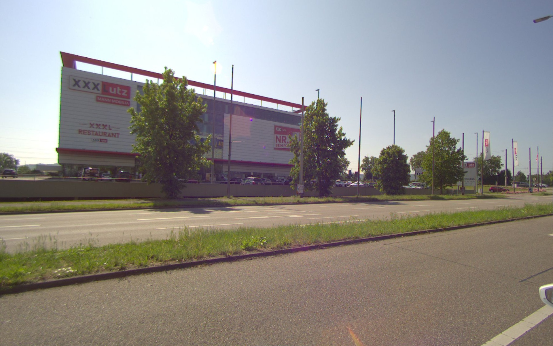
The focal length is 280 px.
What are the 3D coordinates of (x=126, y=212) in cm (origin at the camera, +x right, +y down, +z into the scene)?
(-716, 166, 1329)

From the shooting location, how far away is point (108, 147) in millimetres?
70069

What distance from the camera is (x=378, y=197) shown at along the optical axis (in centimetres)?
2788

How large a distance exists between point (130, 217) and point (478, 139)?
59034 millimetres

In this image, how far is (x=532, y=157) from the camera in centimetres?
7059

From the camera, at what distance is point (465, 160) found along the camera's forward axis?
2043 inches

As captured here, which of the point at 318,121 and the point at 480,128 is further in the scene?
the point at 480,128

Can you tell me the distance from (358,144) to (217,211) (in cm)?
2406

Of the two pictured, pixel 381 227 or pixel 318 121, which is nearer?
pixel 381 227

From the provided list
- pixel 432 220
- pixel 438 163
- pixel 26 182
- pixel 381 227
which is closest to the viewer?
pixel 381 227

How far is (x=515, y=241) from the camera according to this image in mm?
6793

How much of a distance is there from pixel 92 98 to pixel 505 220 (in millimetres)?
81061

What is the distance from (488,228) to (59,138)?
8022cm

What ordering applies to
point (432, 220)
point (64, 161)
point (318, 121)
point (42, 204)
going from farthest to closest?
point (64, 161), point (318, 121), point (42, 204), point (432, 220)

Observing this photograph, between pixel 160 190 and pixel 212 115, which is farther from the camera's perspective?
pixel 212 115

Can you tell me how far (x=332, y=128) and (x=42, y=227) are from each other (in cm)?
2562

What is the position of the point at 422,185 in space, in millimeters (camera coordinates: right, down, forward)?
(26983, 1939, 53181)

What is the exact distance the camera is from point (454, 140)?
45372 millimetres

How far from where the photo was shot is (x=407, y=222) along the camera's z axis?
848 cm

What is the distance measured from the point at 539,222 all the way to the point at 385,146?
2996 cm

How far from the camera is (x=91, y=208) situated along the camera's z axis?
49.7 feet

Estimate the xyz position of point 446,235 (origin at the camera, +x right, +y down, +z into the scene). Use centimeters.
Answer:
(430, 148, 726)

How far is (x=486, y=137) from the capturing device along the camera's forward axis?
52007 mm
